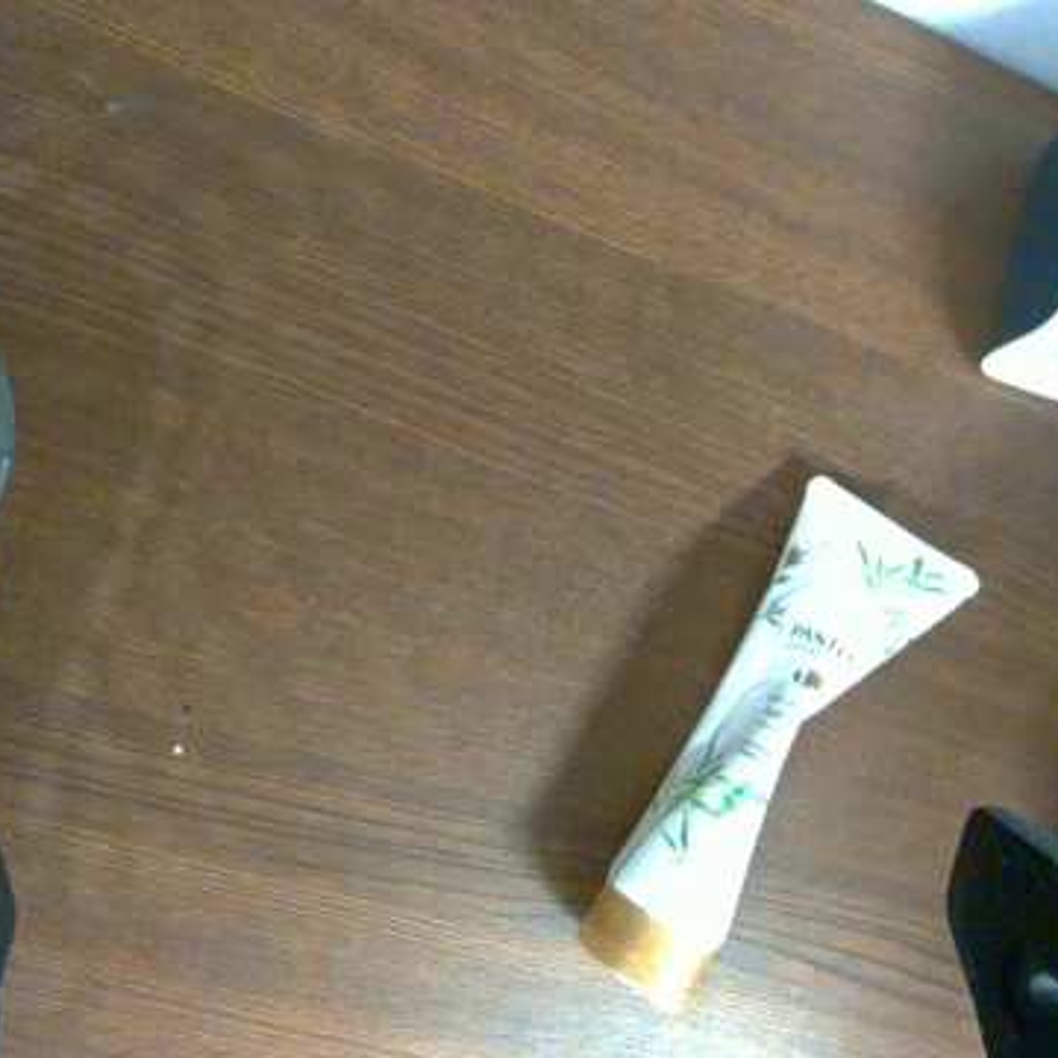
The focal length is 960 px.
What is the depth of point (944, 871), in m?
0.427
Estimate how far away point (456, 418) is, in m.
0.384
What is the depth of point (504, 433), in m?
0.388
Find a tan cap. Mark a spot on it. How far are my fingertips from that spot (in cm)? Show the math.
Where the fingertips would meet: pixel (477, 871), depth ≈ 9.5 cm
Tan cap: pixel (624, 938), depth ≈ 35.7 cm
Forward = object depth - fingertip depth = 35.7 - 9.5 = 26.2 cm
Right of the fingertips ≈ 5.2 cm
Down from the fingertips ≈ 11.8 cm
Straight-line distance = √(forward² + right² + down²) = √(26.2² + 5.2² + 11.8²) = 29.2 cm
